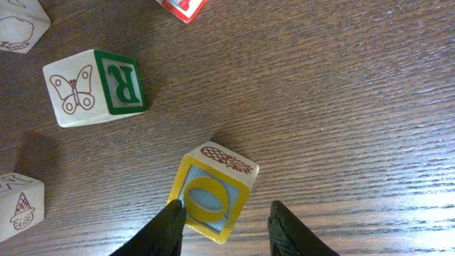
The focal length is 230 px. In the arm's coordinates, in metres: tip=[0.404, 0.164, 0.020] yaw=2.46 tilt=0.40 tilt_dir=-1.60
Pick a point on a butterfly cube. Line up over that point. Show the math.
Butterfly cube: at (92, 79)
Where the gripper would land: (224, 211)
Offset right in the picture ≈ -0.060 m
Offset up in the picture ≈ 0.055 m
Picture right, in the arm's axes = (cos(yaw), sin(yaw)) = (cos(2.46), sin(2.46)) = (-0.777, 0.630)
Picture up, in the arm's axes = (-sin(yaw), cos(yaw)) = (-0.630, -0.777)
Move = offset right · picture right + offset up · picture up = -0.060 · (-0.777, 0.630) + 0.055 · (-0.630, -0.777) = (0.012, -0.081) m
New position = tip + move = (0.404, 0.164) + (0.012, -0.081) = (0.416, 0.083) m
Distance to move = √(0.012² + (-0.081)²) = 0.082 m
Lined up before moving (within 0.02 m)? 0.082 ≥ 0.02, so no
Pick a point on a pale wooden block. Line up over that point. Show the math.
Pale wooden block: at (21, 188)
Where the gripper would land: (224, 211)
Offset right in the picture ≈ -0.138 m
Offset up in the picture ≈ -0.010 m (as if seen from straight overhead; perspective puts the point's pixel above the landing spot)
Picture right, in the arm's axes = (cos(yaw), sin(yaw)) = (cos(2.46), sin(2.46)) = (-0.777, 0.630)
Picture up, in the arm's axes = (-sin(yaw), cos(yaw)) = (-0.630, -0.777)
Move = offset right · picture right + offset up · picture up = -0.138 · (-0.777, 0.630) + (-0.010) · (-0.630, -0.777) = (0.114, -0.079) m
New position = tip + move = (0.404, 0.164) + (0.114, -0.079) = (0.518, 0.085) m
Distance to move = √(0.114² + (-0.079)²) = 0.139 m
Lined up before moving (within 0.02 m)? 0.139 ≥ 0.02, so no
